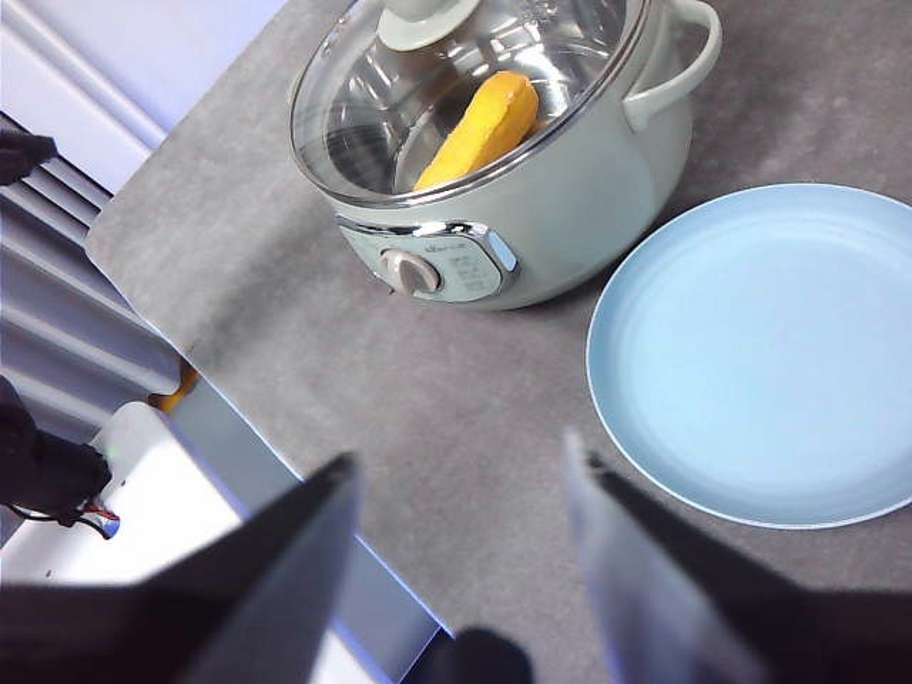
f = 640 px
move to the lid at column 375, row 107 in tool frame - Left 7 centimeters / up 6 centimeters / forward 39 centimeters
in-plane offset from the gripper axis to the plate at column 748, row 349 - Right 16 centimeters / down 6 centimeters
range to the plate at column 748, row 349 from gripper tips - 28 centimeters
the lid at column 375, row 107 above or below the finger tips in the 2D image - Above
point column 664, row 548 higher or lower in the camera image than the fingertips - Lower
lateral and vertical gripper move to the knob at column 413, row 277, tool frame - Left 3 centimeters / down 3 centimeters
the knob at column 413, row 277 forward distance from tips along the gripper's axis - 26 centimeters
